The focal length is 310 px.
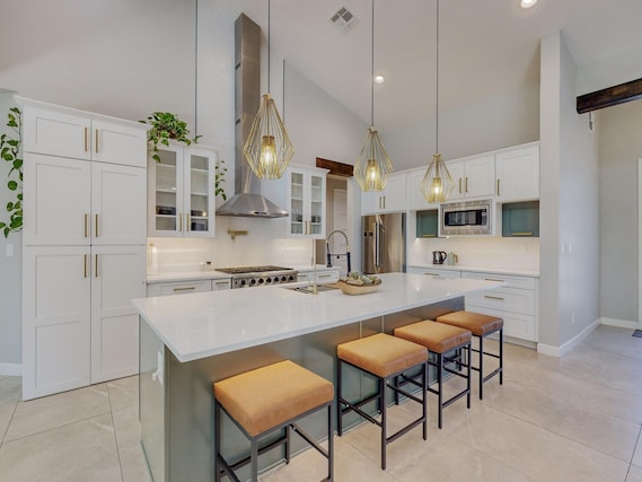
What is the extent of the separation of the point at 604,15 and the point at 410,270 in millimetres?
3740

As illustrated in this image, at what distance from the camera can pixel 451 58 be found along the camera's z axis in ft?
13.6

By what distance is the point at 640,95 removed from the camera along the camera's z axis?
3516 millimetres

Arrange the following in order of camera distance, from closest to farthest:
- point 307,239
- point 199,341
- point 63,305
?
1. point 199,341
2. point 63,305
3. point 307,239

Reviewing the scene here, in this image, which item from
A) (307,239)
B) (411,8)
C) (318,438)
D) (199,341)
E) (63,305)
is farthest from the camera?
(307,239)

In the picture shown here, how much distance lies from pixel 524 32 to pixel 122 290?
16.9 ft

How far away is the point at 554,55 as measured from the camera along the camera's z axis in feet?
11.7

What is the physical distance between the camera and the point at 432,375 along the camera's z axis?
292cm

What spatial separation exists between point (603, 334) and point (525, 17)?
428 cm

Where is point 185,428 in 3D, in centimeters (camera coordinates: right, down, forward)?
(-65, 90, 150)

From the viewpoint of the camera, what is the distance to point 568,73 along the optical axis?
3780 millimetres

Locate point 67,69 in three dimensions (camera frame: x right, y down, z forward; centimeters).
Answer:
(-264, -178, 321)

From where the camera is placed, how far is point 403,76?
184 inches

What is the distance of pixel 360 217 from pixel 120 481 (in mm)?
4977

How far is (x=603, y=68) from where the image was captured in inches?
149

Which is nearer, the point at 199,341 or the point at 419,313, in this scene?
the point at 199,341

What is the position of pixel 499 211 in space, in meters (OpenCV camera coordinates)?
(2.50, -0.41, 4.44)

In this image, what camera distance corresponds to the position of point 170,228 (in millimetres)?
3608

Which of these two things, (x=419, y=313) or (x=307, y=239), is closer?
(x=419, y=313)

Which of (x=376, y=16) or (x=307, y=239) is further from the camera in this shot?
(x=307, y=239)

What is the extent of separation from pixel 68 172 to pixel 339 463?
10.5 feet

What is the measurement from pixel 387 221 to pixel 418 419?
370cm

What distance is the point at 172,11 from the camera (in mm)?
3957
